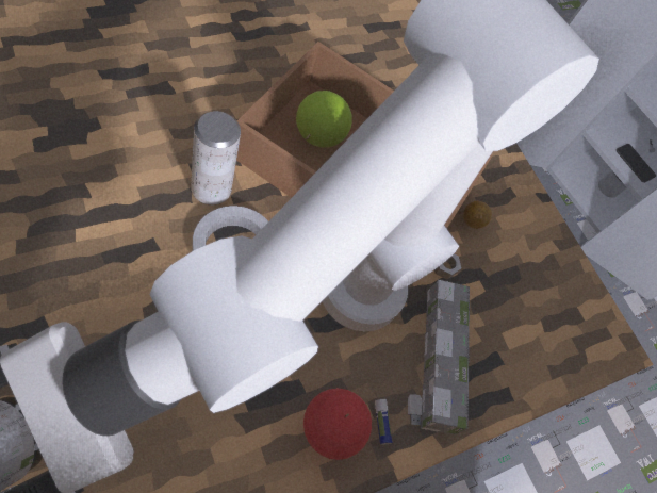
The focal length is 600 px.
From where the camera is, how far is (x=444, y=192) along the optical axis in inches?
19.29

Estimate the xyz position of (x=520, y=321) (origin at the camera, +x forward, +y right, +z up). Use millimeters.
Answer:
(816, 262, -102)

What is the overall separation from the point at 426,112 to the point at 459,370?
0.434m

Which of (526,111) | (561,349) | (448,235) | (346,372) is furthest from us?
(561,349)

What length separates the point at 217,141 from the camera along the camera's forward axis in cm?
67.5

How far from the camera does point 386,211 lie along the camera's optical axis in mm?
378

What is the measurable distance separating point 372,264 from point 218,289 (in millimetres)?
298

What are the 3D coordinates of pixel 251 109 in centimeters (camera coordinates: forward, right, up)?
(78.3, -10.0, 18.0)

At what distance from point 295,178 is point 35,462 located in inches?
17.25

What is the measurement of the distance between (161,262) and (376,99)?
0.390 m

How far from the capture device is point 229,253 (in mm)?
397

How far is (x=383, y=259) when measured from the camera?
611 millimetres

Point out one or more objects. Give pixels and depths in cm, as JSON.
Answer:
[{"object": "nut", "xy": [447, 272], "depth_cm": 80.5}, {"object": "can", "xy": [214, 157], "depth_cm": 69.1}, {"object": "USB stick", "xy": [414, 409], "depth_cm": 71.4}, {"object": "ball", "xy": [477, 214], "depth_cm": 83.9}]

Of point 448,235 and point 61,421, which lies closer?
point 61,421

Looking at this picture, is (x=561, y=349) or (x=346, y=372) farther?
(x=561, y=349)

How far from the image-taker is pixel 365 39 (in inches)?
39.37

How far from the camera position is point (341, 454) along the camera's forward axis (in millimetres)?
630

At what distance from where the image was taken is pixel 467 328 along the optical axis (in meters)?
0.748
